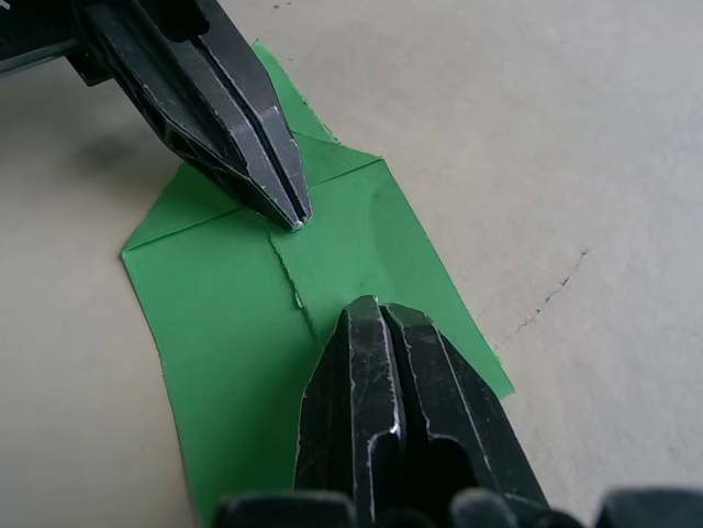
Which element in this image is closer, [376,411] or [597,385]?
[376,411]

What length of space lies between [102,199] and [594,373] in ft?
0.451

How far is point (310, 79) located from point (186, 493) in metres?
0.126

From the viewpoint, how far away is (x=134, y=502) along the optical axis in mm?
85

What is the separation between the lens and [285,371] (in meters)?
0.099

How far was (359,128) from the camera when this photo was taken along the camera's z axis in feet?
0.445

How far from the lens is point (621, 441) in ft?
0.297

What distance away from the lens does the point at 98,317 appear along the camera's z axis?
105 mm

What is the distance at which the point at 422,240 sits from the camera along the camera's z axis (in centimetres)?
11.7

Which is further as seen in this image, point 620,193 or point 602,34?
point 602,34

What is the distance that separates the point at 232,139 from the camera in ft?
0.336

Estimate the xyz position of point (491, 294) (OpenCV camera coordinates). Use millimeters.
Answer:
(35, 9, 109)

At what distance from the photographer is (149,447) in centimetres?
9.1

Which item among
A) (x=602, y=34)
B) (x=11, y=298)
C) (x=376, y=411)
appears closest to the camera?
(x=376, y=411)

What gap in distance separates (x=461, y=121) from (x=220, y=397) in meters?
0.106

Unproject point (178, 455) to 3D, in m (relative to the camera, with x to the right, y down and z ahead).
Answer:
(-0.037, 0.041, 0.090)

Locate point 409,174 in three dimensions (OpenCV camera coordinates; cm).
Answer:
(1.7, -2.5, 12.7)

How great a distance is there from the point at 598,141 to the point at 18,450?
0.170 meters

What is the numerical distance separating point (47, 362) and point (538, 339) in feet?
0.382

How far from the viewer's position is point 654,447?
0.089 metres

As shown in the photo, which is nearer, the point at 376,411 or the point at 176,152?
the point at 376,411

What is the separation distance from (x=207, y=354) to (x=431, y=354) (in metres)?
0.056

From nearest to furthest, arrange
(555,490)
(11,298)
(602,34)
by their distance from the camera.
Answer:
(555,490) → (11,298) → (602,34)
